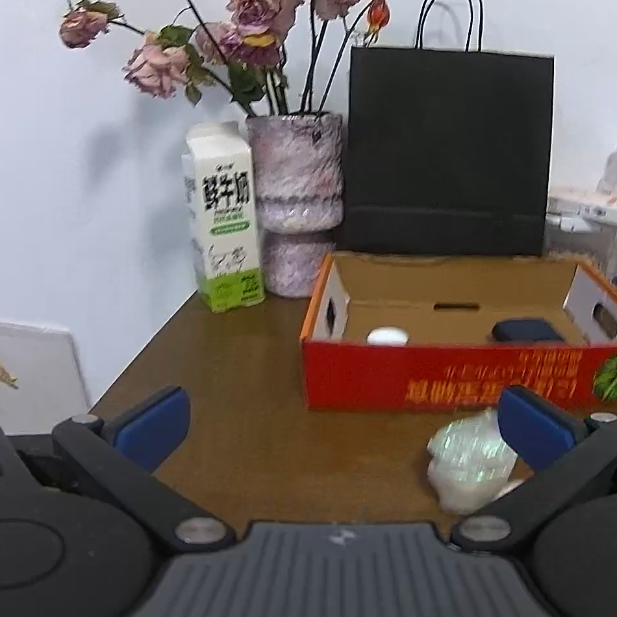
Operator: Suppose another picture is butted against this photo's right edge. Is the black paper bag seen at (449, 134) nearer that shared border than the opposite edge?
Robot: yes
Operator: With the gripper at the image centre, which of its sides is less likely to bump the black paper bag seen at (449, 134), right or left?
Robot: left
